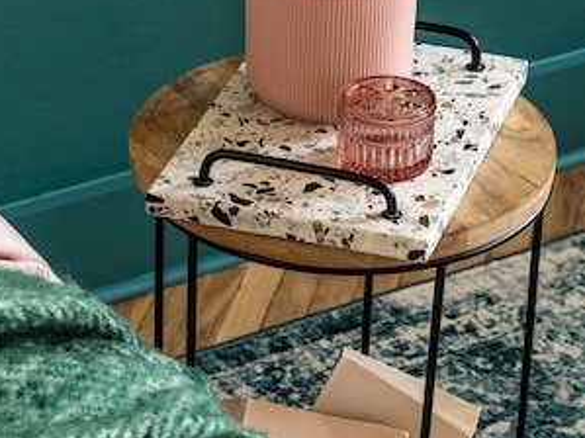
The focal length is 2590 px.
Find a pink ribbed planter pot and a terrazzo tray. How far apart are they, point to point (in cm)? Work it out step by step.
Pink ribbed planter pot: at (323, 40), depth ≈ 233.4 cm
Terrazzo tray: at (315, 145), depth ≈ 234.5 cm
Gap across the image ≈ 9.5 cm
Depth gap = 234.5 - 233.4 = 1.1 cm
Distance = √(gap across the image² + depth gap²) = √(9.5² + 1.1²) = 9.6 cm
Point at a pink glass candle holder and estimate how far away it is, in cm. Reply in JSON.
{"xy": [386, 128], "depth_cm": 225.7}
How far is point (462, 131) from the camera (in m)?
2.362
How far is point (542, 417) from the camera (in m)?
2.893
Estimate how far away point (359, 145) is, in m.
2.276
